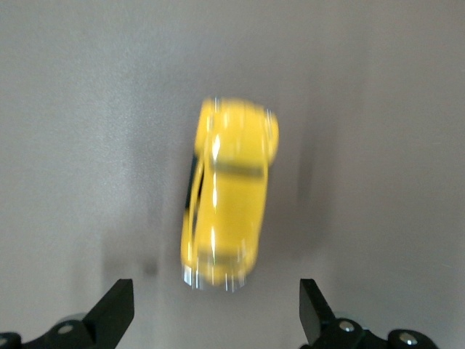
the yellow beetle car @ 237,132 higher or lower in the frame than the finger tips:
higher
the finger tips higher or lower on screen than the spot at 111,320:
higher
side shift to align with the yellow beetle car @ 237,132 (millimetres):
right by 12
